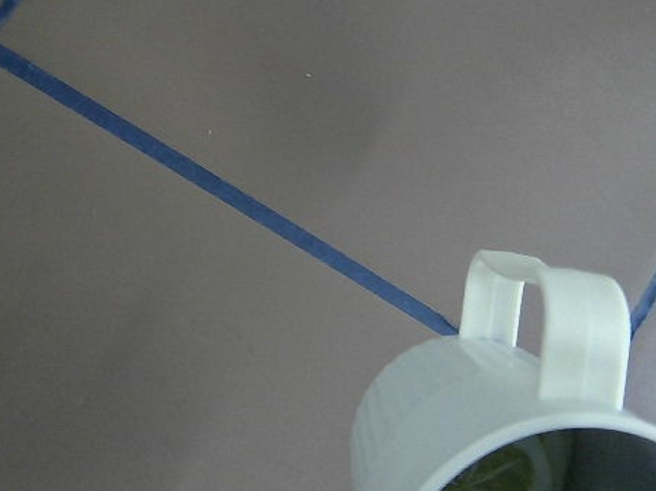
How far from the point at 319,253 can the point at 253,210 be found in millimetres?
44

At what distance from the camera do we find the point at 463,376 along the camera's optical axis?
0.593 feet

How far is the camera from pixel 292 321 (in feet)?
1.23

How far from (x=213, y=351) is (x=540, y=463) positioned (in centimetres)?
20.6

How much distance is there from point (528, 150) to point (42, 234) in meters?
0.27

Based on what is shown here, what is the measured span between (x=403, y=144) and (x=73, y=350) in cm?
21.1

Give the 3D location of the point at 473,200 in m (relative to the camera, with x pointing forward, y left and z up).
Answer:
(0.386, -0.085, 0.026)

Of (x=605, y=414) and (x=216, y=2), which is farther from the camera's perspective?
(x=216, y=2)

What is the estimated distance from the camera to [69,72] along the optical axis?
33.7cm

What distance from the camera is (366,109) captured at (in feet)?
1.21

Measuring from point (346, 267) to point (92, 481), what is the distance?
0.590 ft

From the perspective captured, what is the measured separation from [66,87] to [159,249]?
0.10 metres

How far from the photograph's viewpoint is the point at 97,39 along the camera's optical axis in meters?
0.34

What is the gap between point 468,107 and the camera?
0.38 metres

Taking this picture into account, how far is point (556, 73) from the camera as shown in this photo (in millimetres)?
386

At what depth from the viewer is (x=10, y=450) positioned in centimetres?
35.5

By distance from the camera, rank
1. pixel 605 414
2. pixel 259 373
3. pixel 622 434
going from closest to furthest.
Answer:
pixel 605 414
pixel 622 434
pixel 259 373

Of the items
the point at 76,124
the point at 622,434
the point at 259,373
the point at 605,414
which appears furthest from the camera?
the point at 259,373

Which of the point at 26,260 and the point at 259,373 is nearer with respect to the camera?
the point at 26,260

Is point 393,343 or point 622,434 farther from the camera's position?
point 393,343

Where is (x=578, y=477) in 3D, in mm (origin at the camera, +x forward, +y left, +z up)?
(205, -76, -70)

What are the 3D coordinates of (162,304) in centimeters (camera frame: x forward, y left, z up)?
(36.0, 8.9, -3.2)

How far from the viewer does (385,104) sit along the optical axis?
1.213 ft
